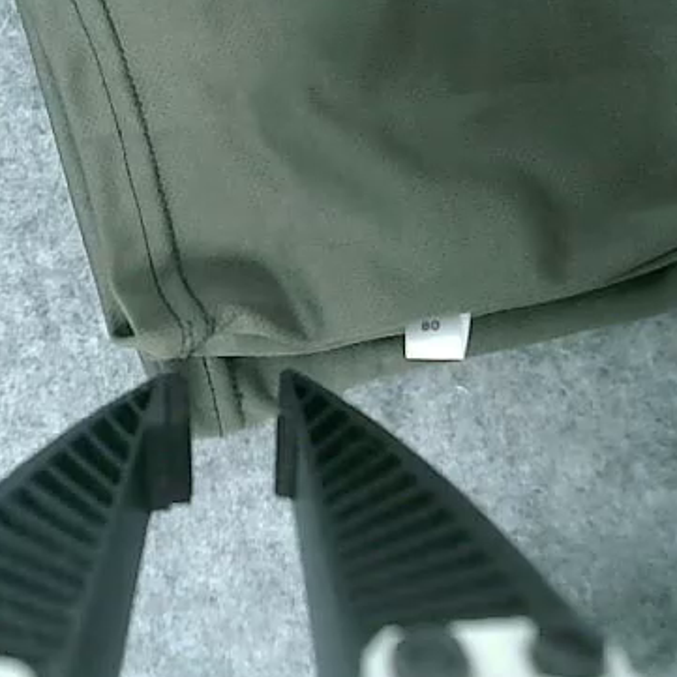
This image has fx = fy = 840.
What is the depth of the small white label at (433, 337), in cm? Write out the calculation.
Actual span ≈ 1.7 cm
Opposite edges: (404, 337), (467, 337)
Span in pixels = 467 − 404 = 63 px
Depth = focal length × actual span ÷ span in pixels = 840 × 1.7 ÷ 63 = 22.7 cm
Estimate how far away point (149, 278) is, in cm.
22.3
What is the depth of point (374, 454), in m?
0.11
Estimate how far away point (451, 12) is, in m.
0.21
